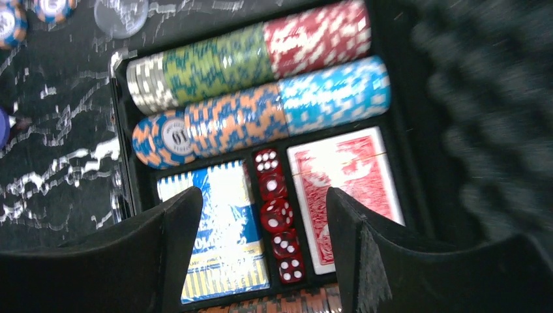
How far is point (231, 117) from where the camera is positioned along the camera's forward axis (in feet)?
0.615

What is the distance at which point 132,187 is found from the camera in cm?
20.0

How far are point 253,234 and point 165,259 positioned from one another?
0.329ft

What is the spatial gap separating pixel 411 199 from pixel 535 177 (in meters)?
0.066

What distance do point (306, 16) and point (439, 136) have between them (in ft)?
0.385

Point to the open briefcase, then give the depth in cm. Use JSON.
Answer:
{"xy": [127, 176], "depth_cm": 20.3}

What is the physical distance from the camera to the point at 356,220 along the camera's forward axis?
0.313 ft

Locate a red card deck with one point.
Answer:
[346,188]

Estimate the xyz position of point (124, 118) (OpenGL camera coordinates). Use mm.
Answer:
(-111, 30, -204)

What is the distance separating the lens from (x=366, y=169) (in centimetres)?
19.6

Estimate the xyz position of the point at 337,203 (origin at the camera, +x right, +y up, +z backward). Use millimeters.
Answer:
(26, -19, -122)

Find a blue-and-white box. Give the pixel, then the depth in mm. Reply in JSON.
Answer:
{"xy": [219, 228], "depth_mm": 200}

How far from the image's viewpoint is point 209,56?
193mm

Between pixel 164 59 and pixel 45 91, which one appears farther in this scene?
pixel 45 91

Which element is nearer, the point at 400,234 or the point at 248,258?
the point at 400,234

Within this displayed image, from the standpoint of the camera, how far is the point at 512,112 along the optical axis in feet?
0.433

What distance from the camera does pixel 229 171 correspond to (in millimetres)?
203

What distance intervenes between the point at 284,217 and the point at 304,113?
73 mm

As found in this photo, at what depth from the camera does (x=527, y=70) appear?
121 mm

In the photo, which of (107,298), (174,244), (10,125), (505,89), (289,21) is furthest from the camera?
(10,125)
